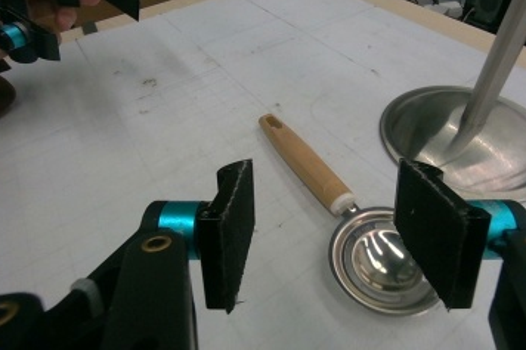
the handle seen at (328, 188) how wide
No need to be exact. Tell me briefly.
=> Looks like 22 mm.
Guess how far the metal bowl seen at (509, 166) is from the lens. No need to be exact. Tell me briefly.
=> It's 247 mm away.
